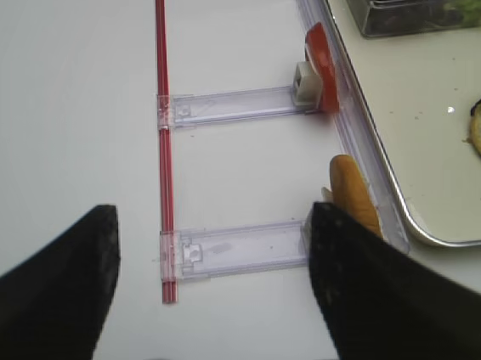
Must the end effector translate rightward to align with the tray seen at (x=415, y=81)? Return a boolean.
true
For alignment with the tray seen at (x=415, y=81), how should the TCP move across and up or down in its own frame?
The gripper should go 0.199 m to the right and 0.028 m down.
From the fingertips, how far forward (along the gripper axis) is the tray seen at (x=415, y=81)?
Close to 0.291 m.
